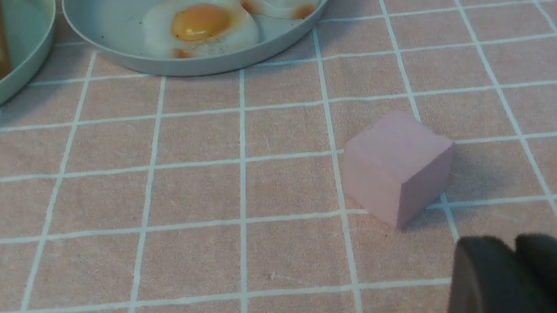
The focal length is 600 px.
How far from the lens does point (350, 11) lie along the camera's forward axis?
1.332 ft

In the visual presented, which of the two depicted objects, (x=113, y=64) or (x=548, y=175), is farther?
(x=113, y=64)

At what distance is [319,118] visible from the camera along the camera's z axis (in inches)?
13.24

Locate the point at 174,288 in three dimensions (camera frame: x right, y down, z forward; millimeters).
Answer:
(-46, 58, 268)

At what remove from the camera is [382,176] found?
26.1 centimetres

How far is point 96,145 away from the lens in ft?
1.091

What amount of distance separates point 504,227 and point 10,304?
0.731 feet

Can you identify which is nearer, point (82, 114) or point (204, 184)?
point (204, 184)

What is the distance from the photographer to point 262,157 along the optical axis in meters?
0.318

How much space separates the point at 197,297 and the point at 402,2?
0.818ft

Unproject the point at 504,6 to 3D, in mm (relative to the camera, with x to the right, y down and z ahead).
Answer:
(147, -98, 396)

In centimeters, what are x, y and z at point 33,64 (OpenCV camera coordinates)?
(-14.8, -5.6, 36.2)

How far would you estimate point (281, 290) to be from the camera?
0.264m

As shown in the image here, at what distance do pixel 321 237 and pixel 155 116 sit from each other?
12.6 centimetres

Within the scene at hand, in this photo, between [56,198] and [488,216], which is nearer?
[488,216]

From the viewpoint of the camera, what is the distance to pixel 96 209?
0.301 metres

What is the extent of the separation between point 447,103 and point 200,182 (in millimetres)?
143

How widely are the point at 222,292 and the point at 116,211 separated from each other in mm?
73

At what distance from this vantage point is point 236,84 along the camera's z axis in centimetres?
36.1

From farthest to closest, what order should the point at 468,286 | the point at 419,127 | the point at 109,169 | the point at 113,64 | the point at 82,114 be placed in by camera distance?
the point at 113,64, the point at 82,114, the point at 109,169, the point at 419,127, the point at 468,286

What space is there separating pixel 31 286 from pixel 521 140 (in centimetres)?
24.9

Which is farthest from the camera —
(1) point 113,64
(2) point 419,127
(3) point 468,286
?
(1) point 113,64

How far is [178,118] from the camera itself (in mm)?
344
